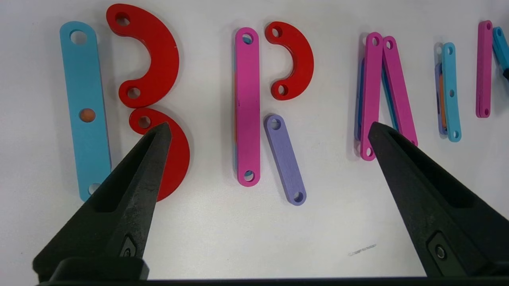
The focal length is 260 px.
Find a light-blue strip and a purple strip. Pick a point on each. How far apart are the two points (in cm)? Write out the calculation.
Light-blue strip: at (84, 107), depth ≈ 16.8 cm
Purple strip: at (286, 159), depth ≈ 23.2 cm
Gap across the image ≈ 14.6 cm
Depth gap = 23.2 − 16.8 = 6.4 cm
Straight-line distance = √(gap across the image² + depth gap²) = √(14.6² + 6.4²) = 15.9 cm
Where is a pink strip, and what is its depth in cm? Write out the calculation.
Position in the image: (247, 107)
Edges: (246, 27), (248, 186)
Size in the image = √((248 − 246)² + (186 − 27)²) = 159 px
True size ≈ 13.1 cm
Depth = focal length × true size ÷ size in the image = 260 × 13.1 ÷ 159 = 21.4 cm
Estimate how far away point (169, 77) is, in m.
0.191
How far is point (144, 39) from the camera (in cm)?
18.3
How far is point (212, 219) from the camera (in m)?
0.216
